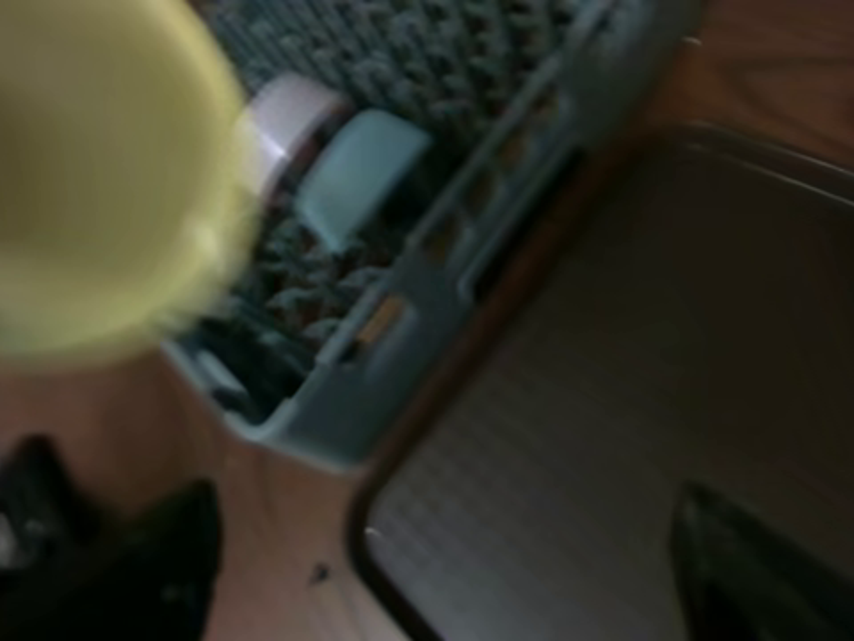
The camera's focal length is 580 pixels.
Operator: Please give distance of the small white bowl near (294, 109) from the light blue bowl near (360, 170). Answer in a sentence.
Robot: The direct distance between the small white bowl near (294, 109) and the light blue bowl near (360, 170) works out to 10.5 centimetres.
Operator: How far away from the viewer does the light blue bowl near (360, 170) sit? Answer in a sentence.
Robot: From the lens, the light blue bowl near (360, 170) is about 39.2 centimetres away.
